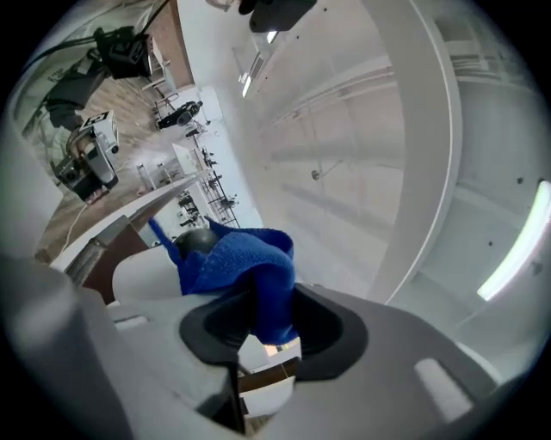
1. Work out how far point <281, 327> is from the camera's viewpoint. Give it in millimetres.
approx. 118 millimetres
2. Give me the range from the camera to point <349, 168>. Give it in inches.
approx. 90.9 inches
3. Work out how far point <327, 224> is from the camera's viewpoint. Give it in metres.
approx. 3.711 metres
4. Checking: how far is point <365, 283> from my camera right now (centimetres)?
approx. 295.0 centimetres
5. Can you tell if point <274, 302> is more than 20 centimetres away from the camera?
no
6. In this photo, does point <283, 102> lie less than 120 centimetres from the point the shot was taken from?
no
